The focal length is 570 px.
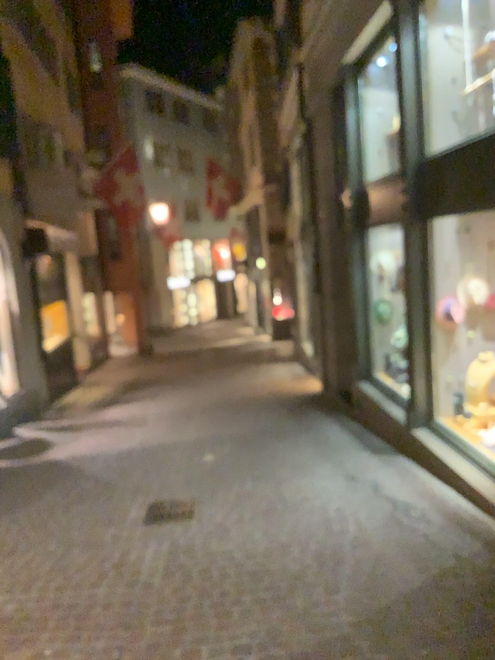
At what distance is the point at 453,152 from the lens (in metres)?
4.06

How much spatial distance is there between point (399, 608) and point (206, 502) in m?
1.94

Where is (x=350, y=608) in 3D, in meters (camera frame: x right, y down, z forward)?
(0.51, 1.39, 2.75)

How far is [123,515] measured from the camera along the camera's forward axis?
13.8 feet

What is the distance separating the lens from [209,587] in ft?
10.1

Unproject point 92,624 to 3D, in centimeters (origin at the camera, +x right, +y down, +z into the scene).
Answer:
(-77, 151, 284)

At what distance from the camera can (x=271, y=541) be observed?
3551 millimetres

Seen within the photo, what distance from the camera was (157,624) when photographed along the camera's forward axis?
2791 mm

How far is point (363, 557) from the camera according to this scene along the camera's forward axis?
3.23 metres

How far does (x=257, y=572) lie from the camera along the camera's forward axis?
10.4 ft

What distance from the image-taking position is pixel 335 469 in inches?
191

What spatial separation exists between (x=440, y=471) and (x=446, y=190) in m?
2.17

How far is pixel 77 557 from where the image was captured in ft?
11.8

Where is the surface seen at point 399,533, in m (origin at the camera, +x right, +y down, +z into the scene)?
(0.94, 1.30, 3.48)
